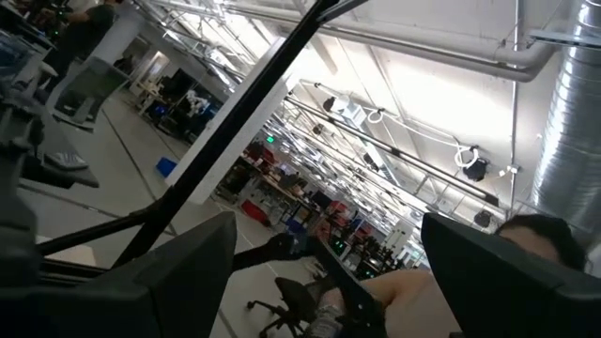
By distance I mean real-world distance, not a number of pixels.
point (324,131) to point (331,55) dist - 1.48 m
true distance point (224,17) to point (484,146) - 4.17 m
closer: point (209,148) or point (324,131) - point (209,148)
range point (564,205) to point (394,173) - 2.77 m
